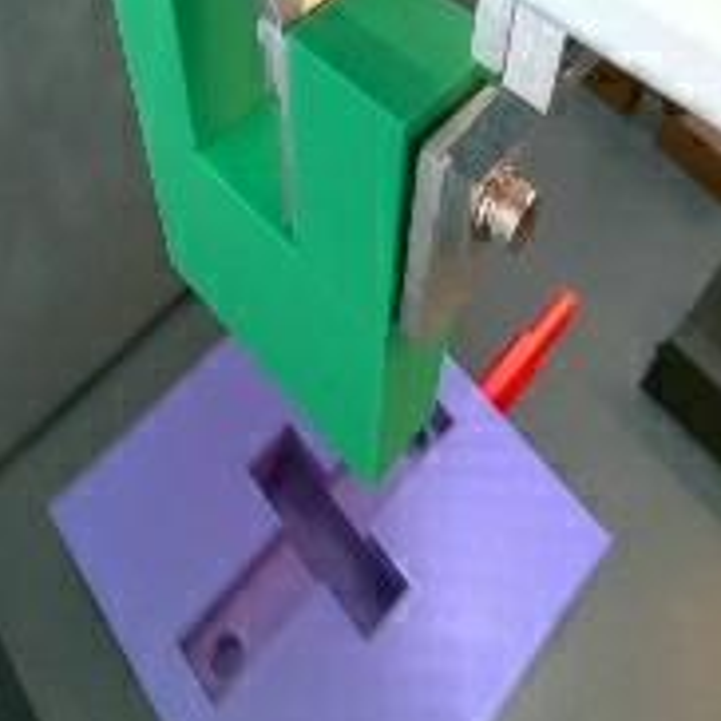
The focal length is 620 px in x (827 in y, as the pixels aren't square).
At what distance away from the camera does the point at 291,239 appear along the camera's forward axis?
161 mm

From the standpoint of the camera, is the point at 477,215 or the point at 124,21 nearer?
the point at 477,215

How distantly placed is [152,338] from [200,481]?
0.445 feet

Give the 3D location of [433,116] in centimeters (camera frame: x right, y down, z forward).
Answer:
(1.4, -3.4, 11.7)

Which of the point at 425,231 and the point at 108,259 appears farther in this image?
the point at 108,259

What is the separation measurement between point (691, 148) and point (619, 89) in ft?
0.235

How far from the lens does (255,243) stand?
0.172 meters

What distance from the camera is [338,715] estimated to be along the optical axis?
312 millimetres

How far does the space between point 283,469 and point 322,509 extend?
3.2cm

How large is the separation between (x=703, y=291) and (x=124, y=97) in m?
0.431

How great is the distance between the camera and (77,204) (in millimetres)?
423

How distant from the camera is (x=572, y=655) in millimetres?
379

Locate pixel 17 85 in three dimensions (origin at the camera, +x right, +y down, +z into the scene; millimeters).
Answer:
(-224, -135, 394)

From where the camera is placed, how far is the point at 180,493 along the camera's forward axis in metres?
0.357

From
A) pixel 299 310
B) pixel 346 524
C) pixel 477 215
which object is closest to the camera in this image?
pixel 477 215

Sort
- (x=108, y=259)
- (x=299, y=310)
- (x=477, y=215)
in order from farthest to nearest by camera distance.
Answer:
(x=108, y=259), (x=299, y=310), (x=477, y=215)

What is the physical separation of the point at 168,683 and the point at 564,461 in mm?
276

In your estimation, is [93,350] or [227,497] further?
[93,350]

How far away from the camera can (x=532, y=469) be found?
0.368 metres

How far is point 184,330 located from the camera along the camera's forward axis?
46.4 cm

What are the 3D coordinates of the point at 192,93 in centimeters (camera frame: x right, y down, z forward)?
(-4.5, -5.4, 16.4)

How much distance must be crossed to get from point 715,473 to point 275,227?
384mm

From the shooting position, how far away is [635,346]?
46.8 centimetres
